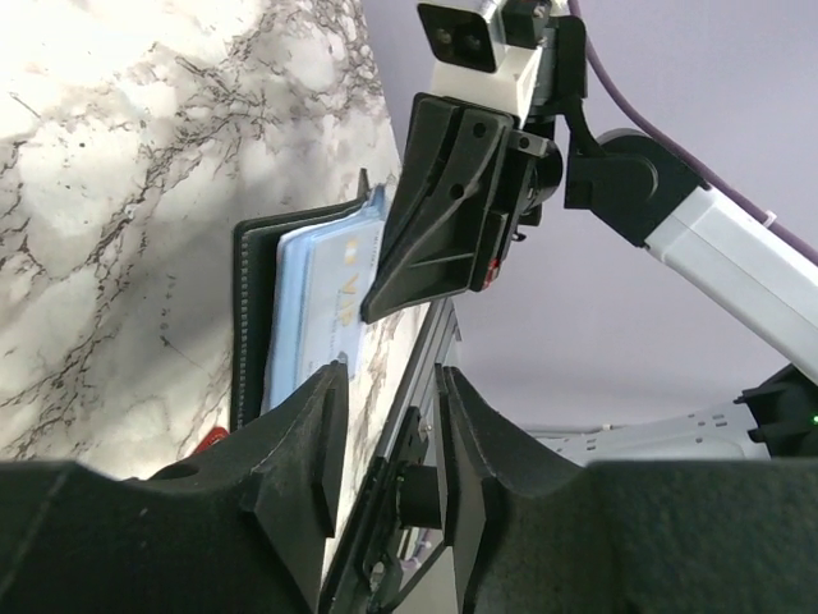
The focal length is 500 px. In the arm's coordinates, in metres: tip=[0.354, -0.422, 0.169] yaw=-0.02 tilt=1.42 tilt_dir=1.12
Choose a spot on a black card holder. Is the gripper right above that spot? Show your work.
Black card holder: at (257, 237)
Going straight down, the gripper lands at: (49, 390)
Offset right in the image ≈ -0.005 m (measured in the arm's xy plane; from this camera angle, the point appears right of the landing spot)
Offset up in the image ≈ 0.049 m
Image right, in the arm's axes = (cos(yaw), sin(yaw)) = (cos(-0.02), sin(-0.02)) = (1.000, -0.020)
Image up, in the arm's axes = (-sin(yaw), cos(yaw)) = (0.020, 1.000)
Move = offset right · image right + offset up · image up = -0.005 · (1.000, -0.020) + 0.049 · (0.020, 1.000) = (-0.004, 0.049) m
Goal = tip + move = (0.354, -0.422) + (-0.004, 0.049) = (0.350, -0.373) m
Distance to move = √((-0.004)² + 0.049²) = 0.049 m
Lined up (within 0.02 m)? 0.049 ≥ 0.02, so no
